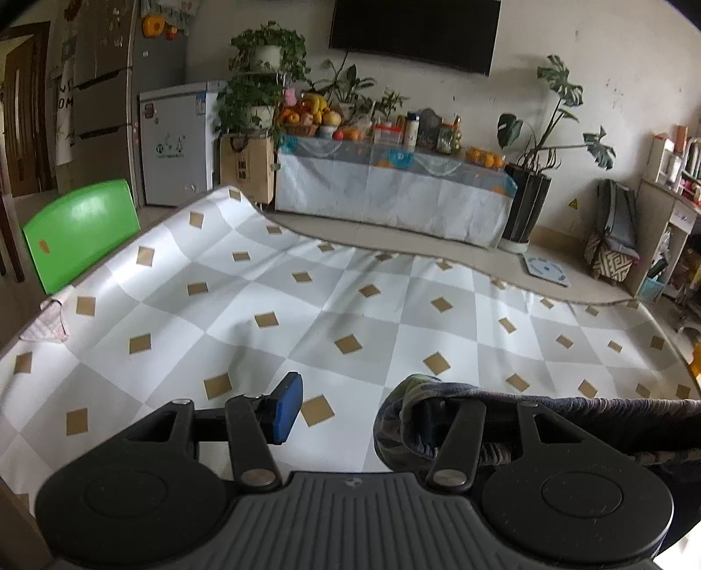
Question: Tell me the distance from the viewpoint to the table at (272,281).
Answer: Roughly 73.9 centimeters

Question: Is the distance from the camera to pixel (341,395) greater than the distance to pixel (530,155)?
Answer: No

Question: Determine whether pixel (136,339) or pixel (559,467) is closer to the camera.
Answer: Pixel (559,467)

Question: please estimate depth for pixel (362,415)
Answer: Roughly 44.6 centimeters

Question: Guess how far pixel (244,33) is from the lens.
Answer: Roughly 122.8 centimeters

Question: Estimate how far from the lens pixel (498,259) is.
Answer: Roughly 155.8 centimeters

